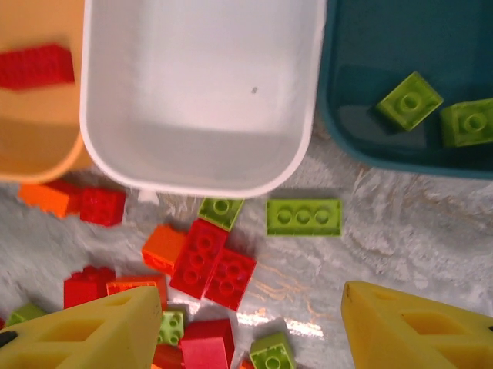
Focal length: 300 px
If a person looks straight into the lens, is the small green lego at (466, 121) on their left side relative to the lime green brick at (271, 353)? Yes
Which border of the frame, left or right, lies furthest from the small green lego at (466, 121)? Left
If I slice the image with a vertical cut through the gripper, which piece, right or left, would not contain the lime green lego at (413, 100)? Left
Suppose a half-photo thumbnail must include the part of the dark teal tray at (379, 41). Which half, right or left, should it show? Right
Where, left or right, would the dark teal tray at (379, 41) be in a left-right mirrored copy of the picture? Left
